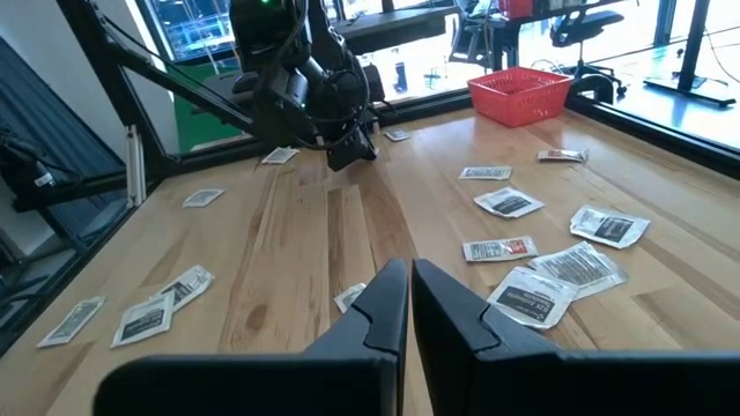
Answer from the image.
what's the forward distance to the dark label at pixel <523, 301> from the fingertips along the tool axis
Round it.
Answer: 6 inches
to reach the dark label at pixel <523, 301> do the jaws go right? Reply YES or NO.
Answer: YES
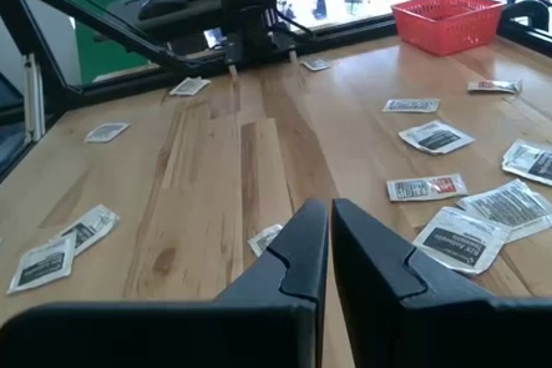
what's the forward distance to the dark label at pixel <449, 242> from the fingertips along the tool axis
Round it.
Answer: 6 inches
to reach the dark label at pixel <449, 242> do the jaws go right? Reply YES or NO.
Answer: YES
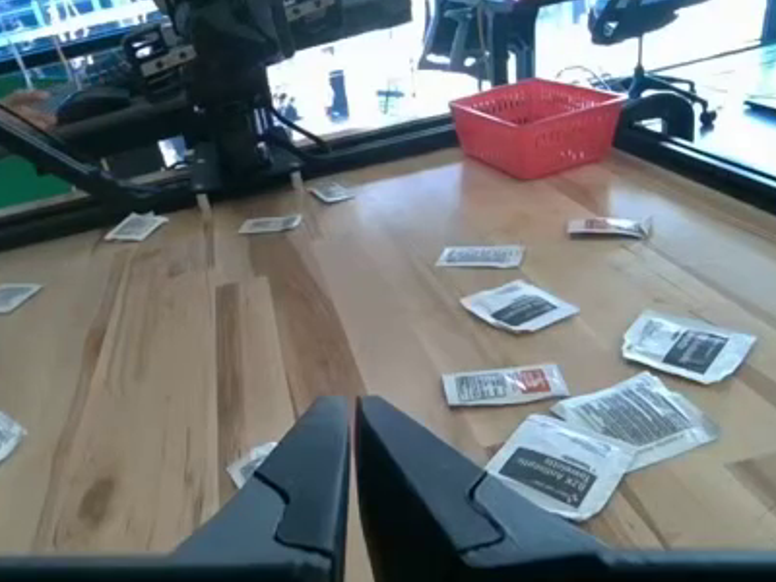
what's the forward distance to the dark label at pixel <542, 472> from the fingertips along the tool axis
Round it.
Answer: 6 inches
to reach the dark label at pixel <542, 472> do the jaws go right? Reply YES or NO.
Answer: YES
